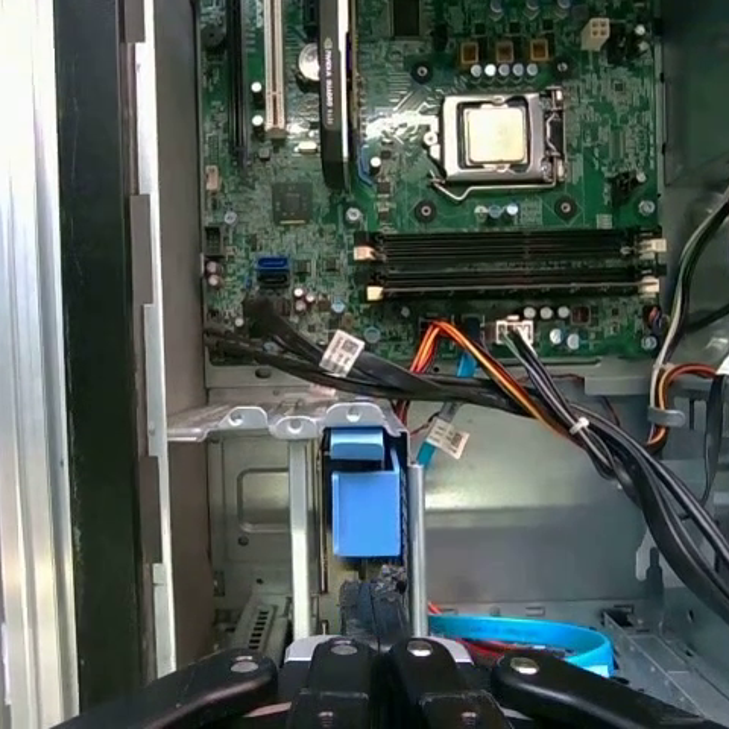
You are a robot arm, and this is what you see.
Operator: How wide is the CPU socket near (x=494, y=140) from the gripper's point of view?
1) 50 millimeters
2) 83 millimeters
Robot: 1) 50 millimeters
